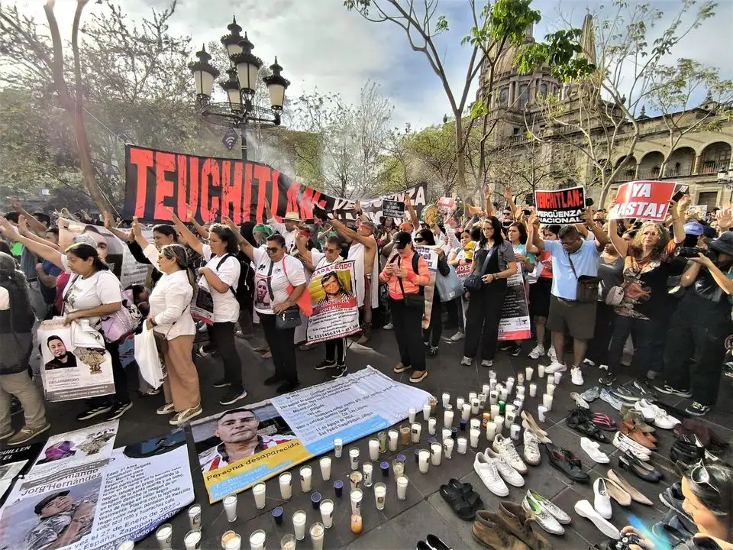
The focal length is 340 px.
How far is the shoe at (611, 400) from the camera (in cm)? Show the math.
Opposite edges: (600, 391), (622, 407)
Physical span across the view ≈ 32.9 cm
Span in pixels = √((622 − 600)² + (407 − 391)²) = 27 px
Depth = focal length × physical span ÷ span in pixels = 340 × 32.9 ÷ 27 = 414.3 cm
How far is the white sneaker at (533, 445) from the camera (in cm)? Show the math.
Opposite edges: (529, 429), (532, 465)
Physical span across the view ≈ 33.8 cm
Span in pixels = √((532 − 529)² + (465 − 429)²) = 36 px
Depth = focal length × physical span ÷ span in pixels = 340 × 33.8 ÷ 36 = 319.2 cm
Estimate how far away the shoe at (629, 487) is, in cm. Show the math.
Opposite edges: (608, 470), (651, 506)
Physical span across the view ≈ 45.1 cm
Span in pixels = √((651 − 608)² + (506 − 470)²) = 56 px
Depth = focal length × physical span ÷ span in pixels = 340 × 45.1 ÷ 56 = 273.8 cm
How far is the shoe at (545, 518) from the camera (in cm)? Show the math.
Opposite edges: (524, 497), (562, 535)
Physical span across the view ≈ 38.7 cm
Span in pixels = √((562 − 524)² + (535 − 497)²) = 54 px
Depth = focal length × physical span ÷ span in pixels = 340 × 38.7 ÷ 54 = 243.7 cm
